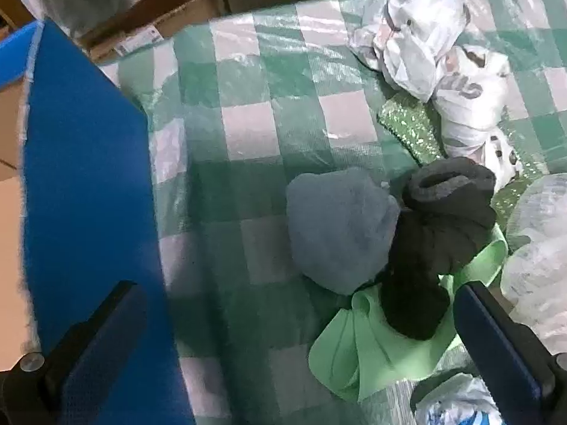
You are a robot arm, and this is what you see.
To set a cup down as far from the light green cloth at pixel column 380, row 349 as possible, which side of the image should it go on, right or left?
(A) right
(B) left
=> B
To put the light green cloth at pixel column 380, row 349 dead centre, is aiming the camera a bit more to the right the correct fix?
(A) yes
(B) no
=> A
